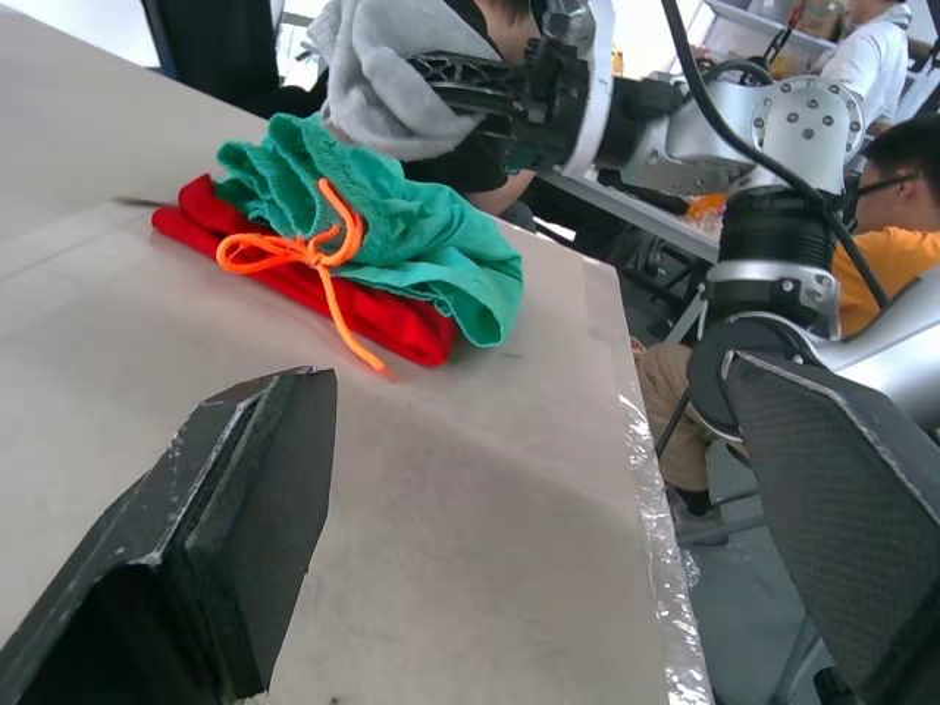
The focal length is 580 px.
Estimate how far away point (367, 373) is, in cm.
32.3
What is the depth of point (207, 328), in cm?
30.2
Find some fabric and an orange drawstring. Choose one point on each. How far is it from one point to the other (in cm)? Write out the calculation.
Fabric: at (432, 248), depth: about 38.6 cm
Orange drawstring: at (282, 250), depth: about 33.5 cm
Offset across the image: about 8.4 cm
Depth offset = 38.6 - 33.5 = 5.1 cm
Total distance = sqrt(offset across the image^2 + depth offset^2) = sqrt(8.4^2 + 5.1^2) = 9.8 cm
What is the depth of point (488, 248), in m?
0.43
